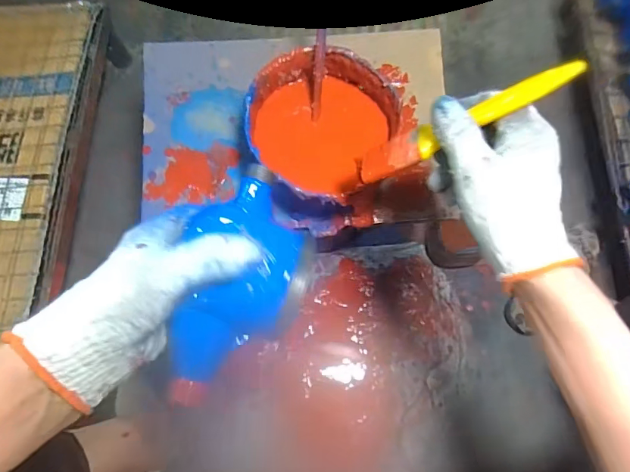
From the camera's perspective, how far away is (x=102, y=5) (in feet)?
2.455

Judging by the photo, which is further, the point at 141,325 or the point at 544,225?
the point at 544,225

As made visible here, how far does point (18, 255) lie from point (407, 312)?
589mm

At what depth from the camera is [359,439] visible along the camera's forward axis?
2.100 feet

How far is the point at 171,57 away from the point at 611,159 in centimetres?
66.5

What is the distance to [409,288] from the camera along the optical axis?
0.708 meters

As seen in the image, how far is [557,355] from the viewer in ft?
0.888

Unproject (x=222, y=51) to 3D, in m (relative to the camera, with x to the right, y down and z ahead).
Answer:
(-0.116, -0.232, 0.537)

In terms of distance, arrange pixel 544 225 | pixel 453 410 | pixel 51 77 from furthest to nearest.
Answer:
1. pixel 51 77
2. pixel 453 410
3. pixel 544 225

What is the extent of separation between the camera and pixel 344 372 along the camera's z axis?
67.0 centimetres

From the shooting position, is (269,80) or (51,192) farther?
(51,192)

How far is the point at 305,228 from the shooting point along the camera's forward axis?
0.511 metres

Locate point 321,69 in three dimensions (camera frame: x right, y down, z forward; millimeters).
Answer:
(7, -176, 456)

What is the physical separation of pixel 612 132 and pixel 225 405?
0.742m

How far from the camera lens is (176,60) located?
53.6 cm

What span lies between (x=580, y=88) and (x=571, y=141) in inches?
3.83

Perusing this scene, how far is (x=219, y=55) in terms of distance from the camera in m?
0.538

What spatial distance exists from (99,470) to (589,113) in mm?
945

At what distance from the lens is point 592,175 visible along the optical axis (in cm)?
80.1

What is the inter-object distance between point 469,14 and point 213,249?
2.974ft

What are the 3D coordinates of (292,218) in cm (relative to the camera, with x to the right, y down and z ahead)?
(-2.7, -2.0, 51.4)

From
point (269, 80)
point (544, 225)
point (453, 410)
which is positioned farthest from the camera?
point (453, 410)
